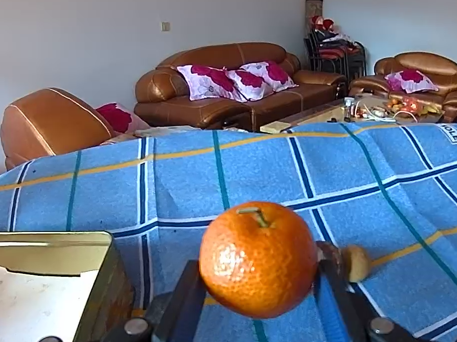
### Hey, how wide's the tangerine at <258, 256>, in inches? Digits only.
1.7

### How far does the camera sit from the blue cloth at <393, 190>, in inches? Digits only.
11.4

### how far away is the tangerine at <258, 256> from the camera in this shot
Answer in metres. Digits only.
0.097

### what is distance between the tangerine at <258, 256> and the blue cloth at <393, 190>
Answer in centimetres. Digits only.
23.7

